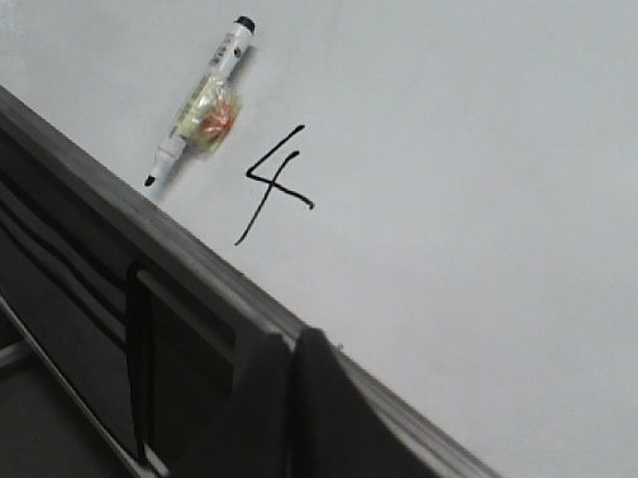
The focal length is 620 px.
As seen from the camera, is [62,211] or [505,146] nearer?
[505,146]

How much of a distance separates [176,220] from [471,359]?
20.6cm

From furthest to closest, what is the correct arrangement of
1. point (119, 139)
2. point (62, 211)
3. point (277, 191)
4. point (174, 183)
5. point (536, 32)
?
point (62, 211) → point (119, 139) → point (174, 183) → point (277, 191) → point (536, 32)

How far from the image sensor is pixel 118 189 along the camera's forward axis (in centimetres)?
43.2

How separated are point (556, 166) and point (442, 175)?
0.056m

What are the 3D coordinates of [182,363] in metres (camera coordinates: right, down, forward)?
(-0.120, 0.110, 0.551)

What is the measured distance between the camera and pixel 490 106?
0.333m

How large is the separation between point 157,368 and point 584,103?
451 mm

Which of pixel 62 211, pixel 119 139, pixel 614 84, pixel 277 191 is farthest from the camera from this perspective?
pixel 62 211

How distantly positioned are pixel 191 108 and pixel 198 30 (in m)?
0.090

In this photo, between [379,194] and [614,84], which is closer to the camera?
[614,84]

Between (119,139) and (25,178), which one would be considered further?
(25,178)

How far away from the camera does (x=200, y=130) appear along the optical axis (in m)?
0.402

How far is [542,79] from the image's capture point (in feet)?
1.063

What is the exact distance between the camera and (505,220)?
1.017 ft

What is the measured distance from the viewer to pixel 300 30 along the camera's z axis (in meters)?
0.414

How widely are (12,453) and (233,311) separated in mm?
1008

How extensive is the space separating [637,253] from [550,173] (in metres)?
0.054

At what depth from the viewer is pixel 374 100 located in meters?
0.369

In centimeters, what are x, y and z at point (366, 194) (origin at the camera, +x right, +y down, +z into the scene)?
(2.7, -2.5, 35.0)

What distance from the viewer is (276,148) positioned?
0.389 m

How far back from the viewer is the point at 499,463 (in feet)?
0.905

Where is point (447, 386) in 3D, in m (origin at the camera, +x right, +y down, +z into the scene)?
(0.060, 0.068, 0.296)
